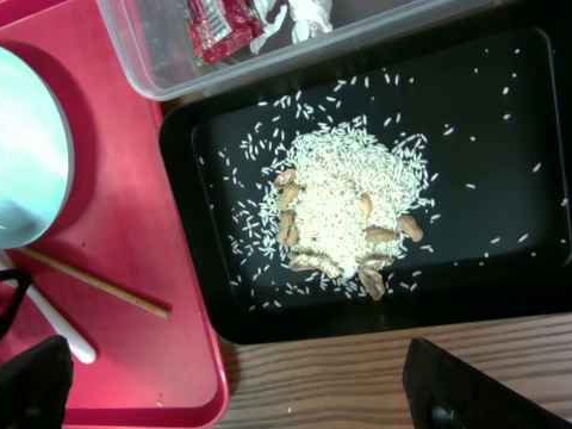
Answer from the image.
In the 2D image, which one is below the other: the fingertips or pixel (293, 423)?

pixel (293, 423)

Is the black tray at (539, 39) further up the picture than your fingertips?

yes

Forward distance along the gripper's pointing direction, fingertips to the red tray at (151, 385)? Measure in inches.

8.0

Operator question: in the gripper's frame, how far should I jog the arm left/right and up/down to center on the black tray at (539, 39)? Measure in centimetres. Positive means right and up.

18.8, 7.1

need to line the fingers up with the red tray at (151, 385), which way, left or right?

left

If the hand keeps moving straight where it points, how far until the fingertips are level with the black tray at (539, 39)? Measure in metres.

0.193

